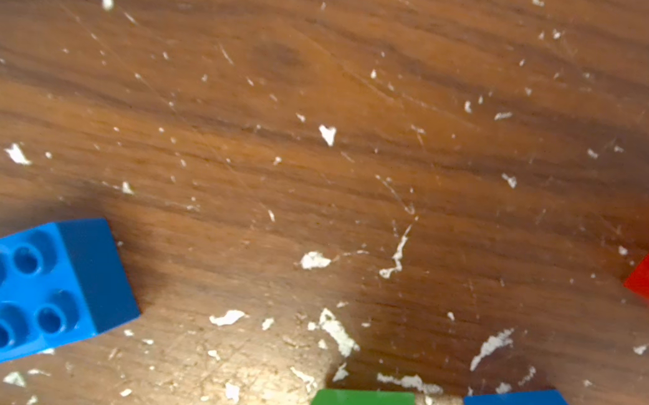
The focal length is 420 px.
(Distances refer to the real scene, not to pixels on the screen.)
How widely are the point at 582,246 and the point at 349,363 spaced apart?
81 millimetres

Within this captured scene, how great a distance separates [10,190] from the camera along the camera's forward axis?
153mm

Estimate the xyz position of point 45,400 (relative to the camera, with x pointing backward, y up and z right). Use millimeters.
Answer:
(-154, -65, -94)

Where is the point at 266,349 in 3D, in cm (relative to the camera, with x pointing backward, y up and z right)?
(-13.8, -4.6, -1.8)

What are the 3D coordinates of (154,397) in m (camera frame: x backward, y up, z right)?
(-0.146, -0.062, -0.056)

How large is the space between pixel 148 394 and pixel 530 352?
0.128 meters

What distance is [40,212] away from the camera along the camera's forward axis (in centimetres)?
15.2

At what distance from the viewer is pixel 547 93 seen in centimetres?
11.9

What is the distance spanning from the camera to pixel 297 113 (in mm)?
134

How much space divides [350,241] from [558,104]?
72mm

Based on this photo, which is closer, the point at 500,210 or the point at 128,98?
the point at 500,210

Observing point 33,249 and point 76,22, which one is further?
point 76,22

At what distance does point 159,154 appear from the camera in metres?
0.143

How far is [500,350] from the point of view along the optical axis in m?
0.122

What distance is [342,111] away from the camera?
0.131 meters

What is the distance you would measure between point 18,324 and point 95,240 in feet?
0.094

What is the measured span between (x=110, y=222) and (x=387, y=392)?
0.332 feet

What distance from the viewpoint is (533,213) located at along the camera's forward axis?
120 mm

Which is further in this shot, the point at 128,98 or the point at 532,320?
the point at 128,98

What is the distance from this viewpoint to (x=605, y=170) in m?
0.116

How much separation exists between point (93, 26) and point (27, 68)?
0.025 metres
